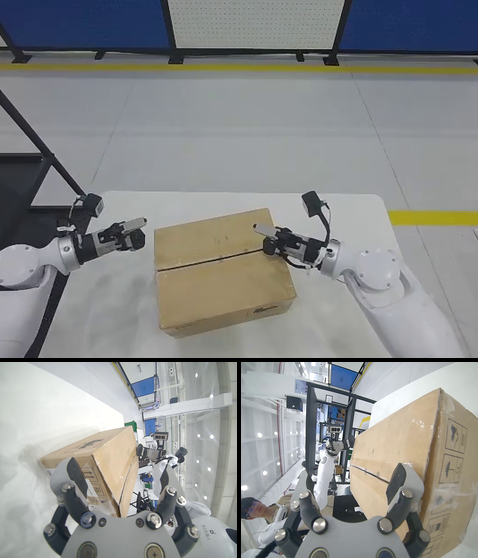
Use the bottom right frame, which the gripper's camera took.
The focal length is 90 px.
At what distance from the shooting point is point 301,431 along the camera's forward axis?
4924 mm

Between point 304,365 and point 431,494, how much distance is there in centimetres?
579.1

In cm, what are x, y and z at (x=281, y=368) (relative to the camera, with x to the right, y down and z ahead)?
(-274.0, -328.2, 278.5)

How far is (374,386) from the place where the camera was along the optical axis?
6.364 feet

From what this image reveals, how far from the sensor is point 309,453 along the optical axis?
0.739m

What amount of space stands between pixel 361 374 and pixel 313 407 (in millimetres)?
3151

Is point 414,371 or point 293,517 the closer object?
point 293,517

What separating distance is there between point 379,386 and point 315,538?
2367 mm

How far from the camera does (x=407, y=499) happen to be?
67 millimetres

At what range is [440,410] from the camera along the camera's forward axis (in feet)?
0.262

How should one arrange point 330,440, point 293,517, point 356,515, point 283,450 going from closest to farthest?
point 293,517 → point 330,440 → point 356,515 → point 283,450

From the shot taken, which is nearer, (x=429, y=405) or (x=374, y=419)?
(x=429, y=405)

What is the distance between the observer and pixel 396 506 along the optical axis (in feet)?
0.219

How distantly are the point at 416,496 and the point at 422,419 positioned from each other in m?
0.083

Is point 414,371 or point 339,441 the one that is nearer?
point 339,441

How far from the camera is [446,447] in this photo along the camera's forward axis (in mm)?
81

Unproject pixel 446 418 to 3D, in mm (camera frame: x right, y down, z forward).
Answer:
(88, -40, 80)

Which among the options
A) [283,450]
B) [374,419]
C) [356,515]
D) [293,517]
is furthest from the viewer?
[283,450]

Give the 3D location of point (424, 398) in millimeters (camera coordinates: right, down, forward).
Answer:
(78, -71, 96)

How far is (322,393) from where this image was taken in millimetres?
3332

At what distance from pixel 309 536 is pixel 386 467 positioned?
0.418 feet

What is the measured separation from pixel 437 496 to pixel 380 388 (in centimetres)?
223.0

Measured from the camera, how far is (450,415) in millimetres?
81
